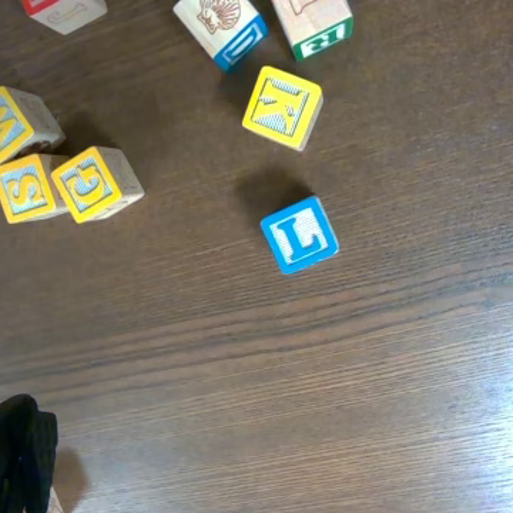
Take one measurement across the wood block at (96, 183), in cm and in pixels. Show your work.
True size ≈ 4.1 cm
Endpoints: (64, 202), (130, 165)
Apparent size = √((130 − 64)² + (202 − 165)²) = 76 px
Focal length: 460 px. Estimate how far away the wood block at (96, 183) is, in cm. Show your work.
Depth = focal length × true size ÷ apparent size = 460 × 4.1 ÷ 76 = 24.8 cm
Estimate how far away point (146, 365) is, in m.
0.28
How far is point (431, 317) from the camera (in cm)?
25.6
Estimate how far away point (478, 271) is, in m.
0.25
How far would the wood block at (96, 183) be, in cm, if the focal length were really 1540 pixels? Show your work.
Depth = focal length × true size ÷ apparent size = 1540 × 4.1 ÷ 76 = 83.1 cm
